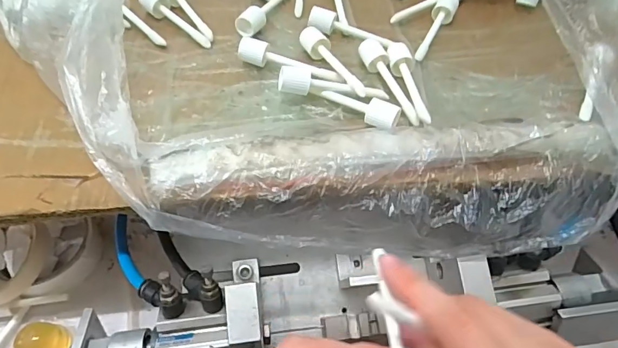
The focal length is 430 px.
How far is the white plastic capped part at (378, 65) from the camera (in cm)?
32.7
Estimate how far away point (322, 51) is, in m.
0.327
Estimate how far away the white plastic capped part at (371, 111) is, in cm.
30.6
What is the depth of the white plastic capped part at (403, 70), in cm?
32.8
